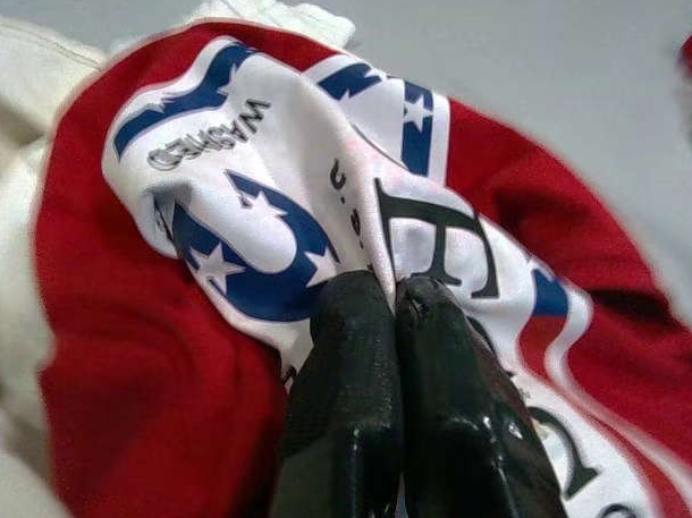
- the point at <293, 401> range from camera: 6.6 cm
- distance to the point at <31, 156> minus distance to the point at <285, 366>: 10.8 cm
- the point at <126, 244> camera range: 12.8 cm
- the point at <44, 60> range from camera: 24.4 cm
- depth margin the point at <60, 166> over the point at <153, 357>: 3.6 cm
- the point at <44, 60>–the point at <293, 401> distance: 26.6 cm
- point-to-point distance the point at <60, 166>–the point at <285, 366>: 10.0 cm
